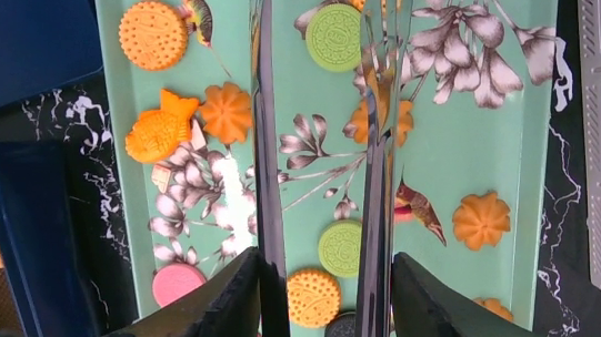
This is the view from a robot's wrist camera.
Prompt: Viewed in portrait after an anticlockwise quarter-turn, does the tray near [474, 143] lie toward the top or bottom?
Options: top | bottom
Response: top

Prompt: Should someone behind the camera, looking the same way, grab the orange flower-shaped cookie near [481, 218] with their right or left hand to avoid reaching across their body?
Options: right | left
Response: right

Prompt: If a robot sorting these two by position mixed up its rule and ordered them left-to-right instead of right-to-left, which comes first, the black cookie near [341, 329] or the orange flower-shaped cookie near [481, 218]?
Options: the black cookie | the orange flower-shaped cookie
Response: the black cookie

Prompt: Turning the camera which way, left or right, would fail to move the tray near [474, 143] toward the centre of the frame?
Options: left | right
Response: left

